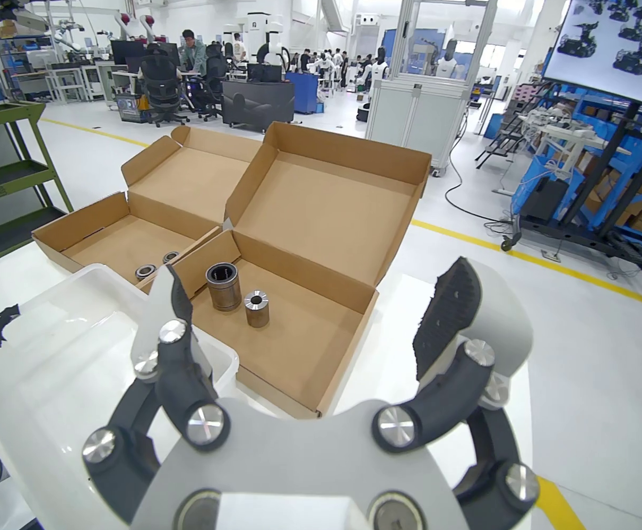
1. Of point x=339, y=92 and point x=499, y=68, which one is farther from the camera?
Point x=339, y=92 is more distant.
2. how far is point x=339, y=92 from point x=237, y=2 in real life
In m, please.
My estimate is 2.81 meters.
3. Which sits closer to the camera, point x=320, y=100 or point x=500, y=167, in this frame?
Point x=500, y=167 is nearer the lens.
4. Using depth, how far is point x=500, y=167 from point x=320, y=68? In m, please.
Straight line: 3.72 meters.
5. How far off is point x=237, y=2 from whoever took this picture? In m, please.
Estimated at 4.63 meters.
